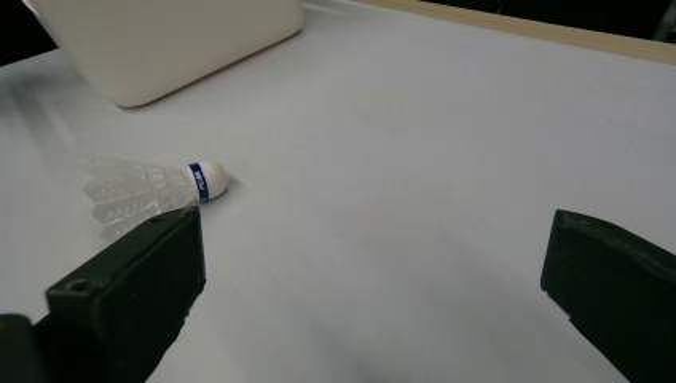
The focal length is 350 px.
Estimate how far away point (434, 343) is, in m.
0.149
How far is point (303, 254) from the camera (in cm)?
19.3
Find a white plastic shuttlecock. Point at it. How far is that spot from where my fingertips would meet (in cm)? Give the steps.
Where the fingertips would meet: at (364, 211), depth ≈ 11.2 cm
White plastic shuttlecock: at (134, 190), depth ≈ 19.4 cm
Forward = object depth − fingertip depth = 19.4 − 11.2 = 8.2 cm
Right of the fingertips ≈ -12.3 cm
Down from the fingertips ≈ -0.7 cm
Straight-line distance = √(forward² + right² + down²) = √(8.2² + (-12.3)² + (-0.7)²) = 14.8 cm
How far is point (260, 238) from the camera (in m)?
0.206
